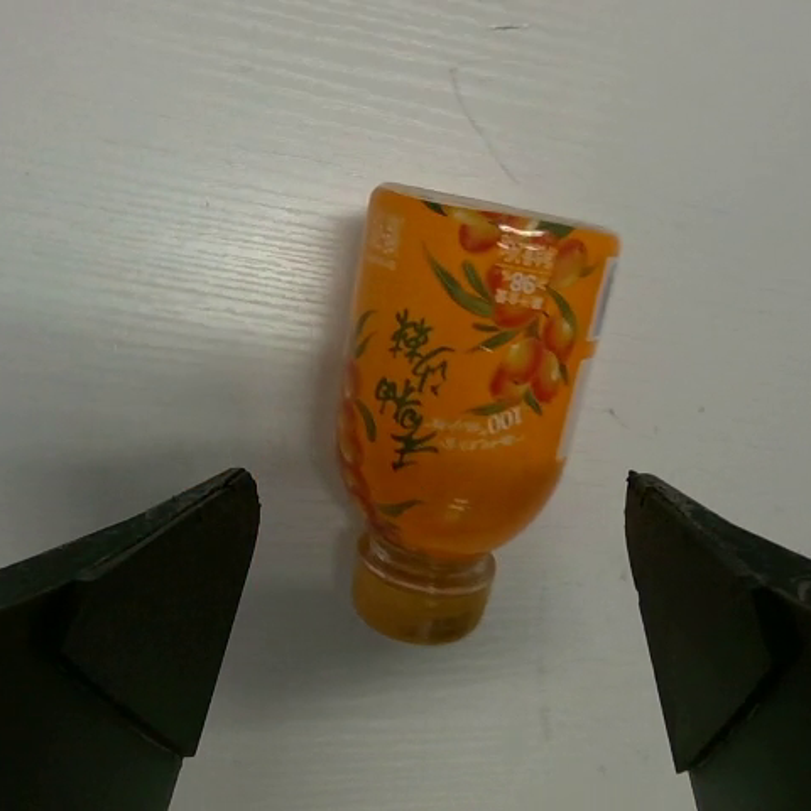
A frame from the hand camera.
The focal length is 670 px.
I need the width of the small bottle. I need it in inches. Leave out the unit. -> 2.2
